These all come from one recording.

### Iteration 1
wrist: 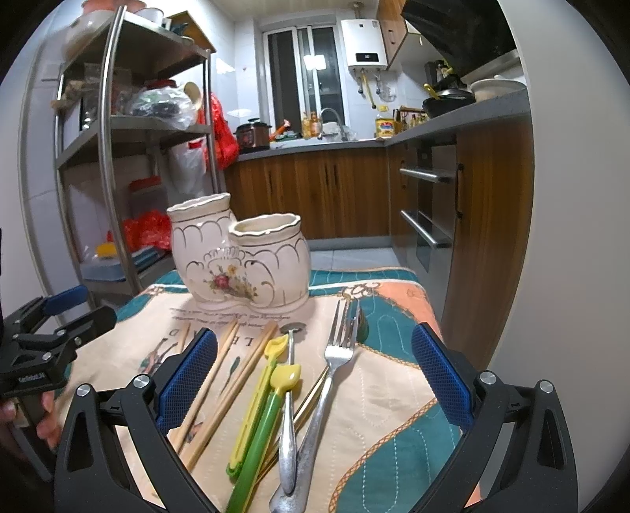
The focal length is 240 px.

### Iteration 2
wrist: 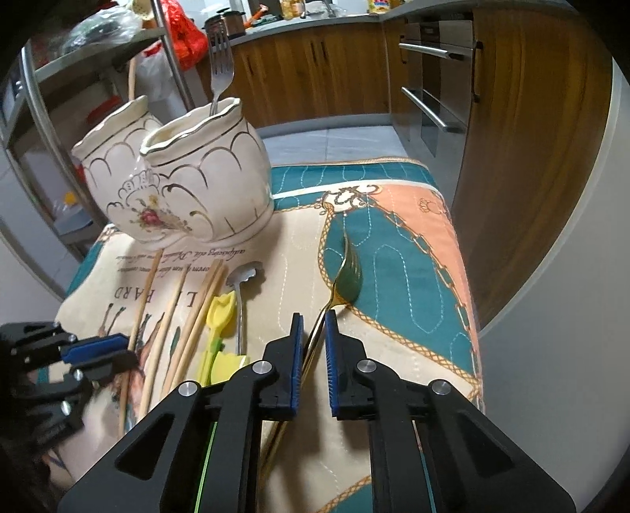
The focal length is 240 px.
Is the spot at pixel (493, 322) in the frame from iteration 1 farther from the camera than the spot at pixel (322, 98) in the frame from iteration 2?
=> no
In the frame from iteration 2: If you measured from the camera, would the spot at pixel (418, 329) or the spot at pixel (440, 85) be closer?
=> the spot at pixel (418, 329)
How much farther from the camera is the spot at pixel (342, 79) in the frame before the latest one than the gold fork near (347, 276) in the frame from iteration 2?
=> 1.642 metres
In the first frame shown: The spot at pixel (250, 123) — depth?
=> about 1.609 metres
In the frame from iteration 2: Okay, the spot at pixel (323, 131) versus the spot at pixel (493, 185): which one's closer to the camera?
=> the spot at pixel (493, 185)
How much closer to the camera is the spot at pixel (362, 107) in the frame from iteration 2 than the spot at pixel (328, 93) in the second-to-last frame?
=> 0.592 metres
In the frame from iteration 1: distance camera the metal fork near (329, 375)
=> about 0.171 metres
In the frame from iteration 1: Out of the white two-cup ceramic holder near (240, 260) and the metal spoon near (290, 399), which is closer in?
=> the metal spoon
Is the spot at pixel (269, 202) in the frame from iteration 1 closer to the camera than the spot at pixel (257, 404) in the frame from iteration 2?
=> no
